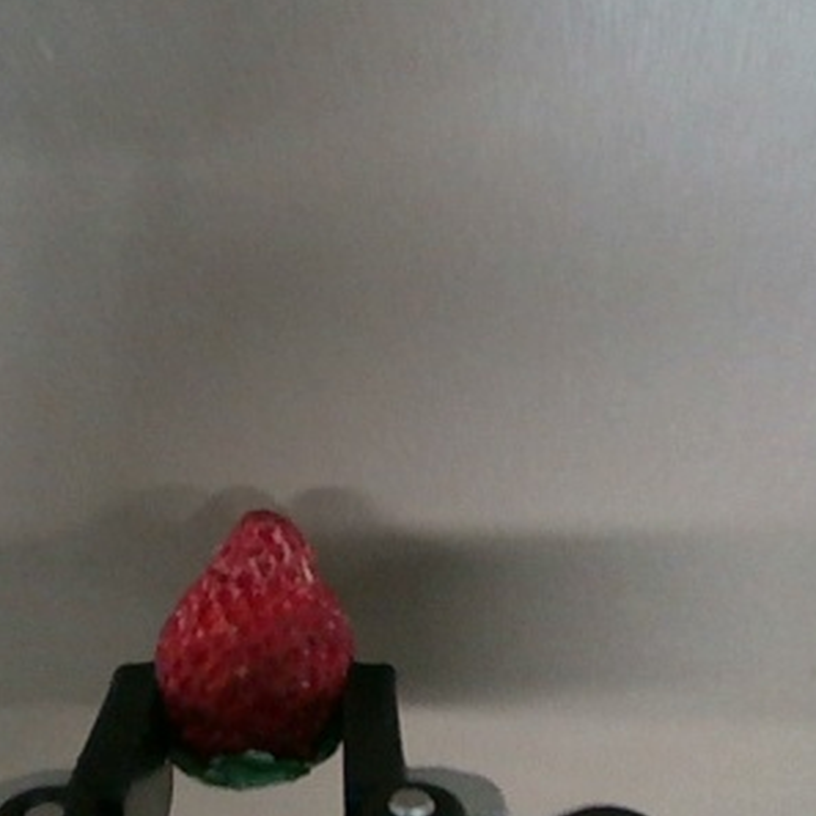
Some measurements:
- Could you tell me whether the red strawberry at (254, 652) would fit into a gap 70 mm wide? (Y/N)
= Y
